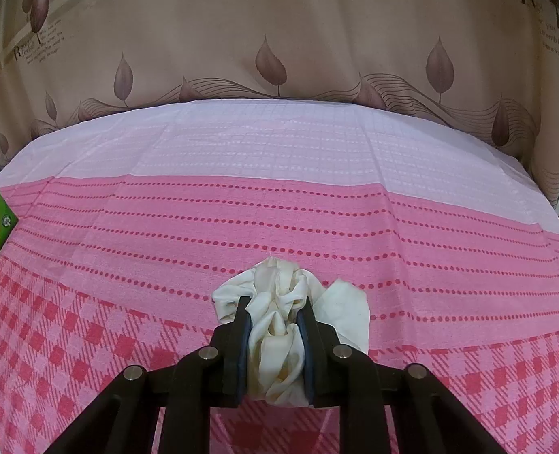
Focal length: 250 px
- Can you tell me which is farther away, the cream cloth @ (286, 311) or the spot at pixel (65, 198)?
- The spot at pixel (65, 198) is further away.
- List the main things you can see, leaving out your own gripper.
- crumpled cloth, patterned bedspread, leaf-print fabric, green object's edge
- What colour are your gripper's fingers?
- Your gripper's fingers are black.
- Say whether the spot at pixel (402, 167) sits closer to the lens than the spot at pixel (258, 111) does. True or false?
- True.
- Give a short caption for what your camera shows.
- Gripper at a crumpled cloth on a patterned cover
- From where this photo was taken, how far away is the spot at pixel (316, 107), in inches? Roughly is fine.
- The spot at pixel (316, 107) sits about 13 in away.
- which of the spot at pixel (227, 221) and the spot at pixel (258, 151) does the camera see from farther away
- Looks like the spot at pixel (258, 151).
